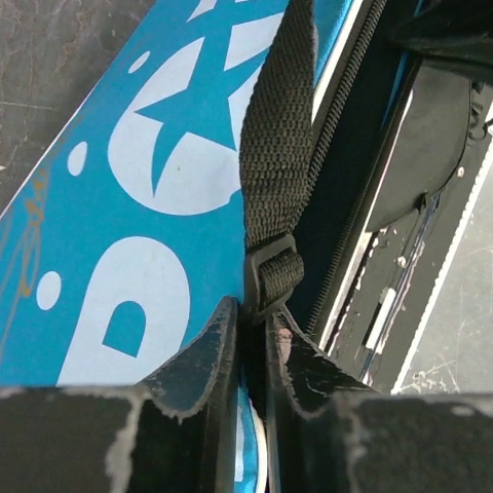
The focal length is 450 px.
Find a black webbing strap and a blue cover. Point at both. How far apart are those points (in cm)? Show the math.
Black webbing strap: at (276, 128), depth ≈ 12.3 cm
Blue cover: at (104, 271), depth ≈ 19.2 cm
Difference in the image plane ≈ 8.4 cm
Depth difference = 19.2 - 12.3 = 6.9 cm
Total distance = √(difference in the image plane² + depth difference²) = √(8.4² + 6.9²) = 10.9 cm
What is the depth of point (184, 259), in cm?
16.4
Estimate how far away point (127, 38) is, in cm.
31.4
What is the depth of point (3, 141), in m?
0.289
